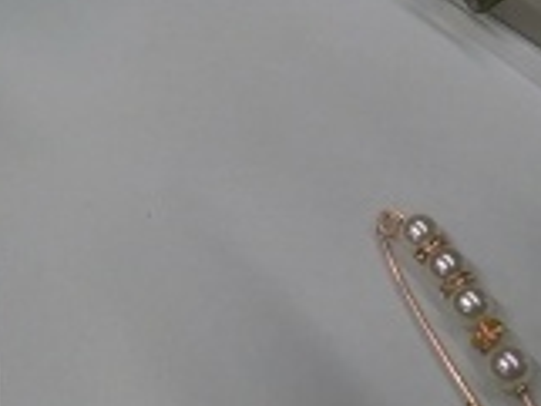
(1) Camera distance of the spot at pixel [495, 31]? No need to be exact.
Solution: 25 cm
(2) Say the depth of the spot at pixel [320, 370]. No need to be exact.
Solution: 20 cm
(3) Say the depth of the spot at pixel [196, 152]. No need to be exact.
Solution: 24 cm
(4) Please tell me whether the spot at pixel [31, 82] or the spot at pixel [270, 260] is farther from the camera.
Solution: the spot at pixel [31, 82]
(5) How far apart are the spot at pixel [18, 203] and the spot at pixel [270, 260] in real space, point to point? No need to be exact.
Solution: 9 cm
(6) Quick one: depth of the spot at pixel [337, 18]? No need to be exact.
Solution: 26 cm
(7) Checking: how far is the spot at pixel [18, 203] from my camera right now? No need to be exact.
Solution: 24 cm
